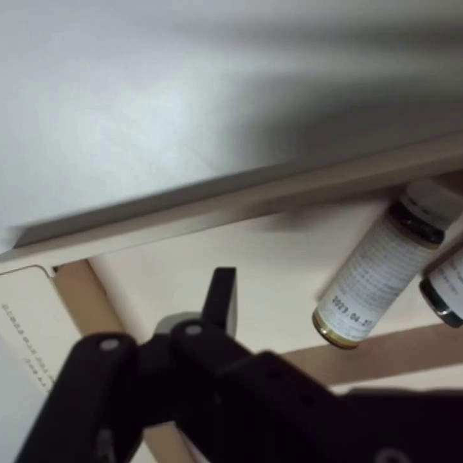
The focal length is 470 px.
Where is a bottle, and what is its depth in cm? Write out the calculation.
Pixel: (393, 251)
Opposite edges: (324, 337), (445, 189)
Size in the image = sqrt((445 - 324)^2 + (337 - 189)^2) = 191 px
True size ≈ 7.7 cm
Depth = focal length * true size / size in the image = 470 * 7.7 / 191 = 18.9 cm
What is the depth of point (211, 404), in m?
0.102
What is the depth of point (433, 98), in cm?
17.3
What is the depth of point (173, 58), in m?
0.172
